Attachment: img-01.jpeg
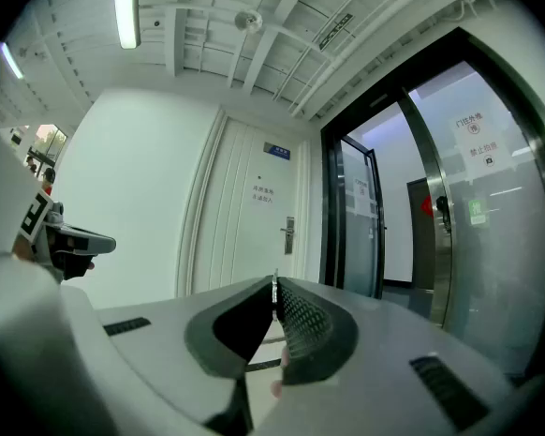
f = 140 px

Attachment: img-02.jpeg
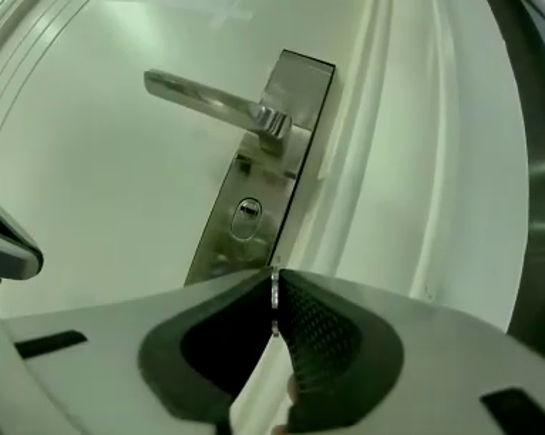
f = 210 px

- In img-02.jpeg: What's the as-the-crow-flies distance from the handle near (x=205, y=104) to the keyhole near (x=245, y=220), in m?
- 0.107 m
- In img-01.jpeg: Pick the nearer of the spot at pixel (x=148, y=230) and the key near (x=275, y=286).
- the key near (x=275, y=286)
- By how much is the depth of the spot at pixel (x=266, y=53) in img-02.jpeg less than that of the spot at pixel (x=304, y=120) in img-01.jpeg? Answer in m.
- 1.255 m
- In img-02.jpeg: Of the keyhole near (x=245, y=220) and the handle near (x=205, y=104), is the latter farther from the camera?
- nope
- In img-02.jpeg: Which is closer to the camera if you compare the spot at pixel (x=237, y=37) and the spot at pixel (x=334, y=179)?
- the spot at pixel (x=334, y=179)
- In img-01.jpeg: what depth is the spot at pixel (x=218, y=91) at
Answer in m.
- 1.086 m
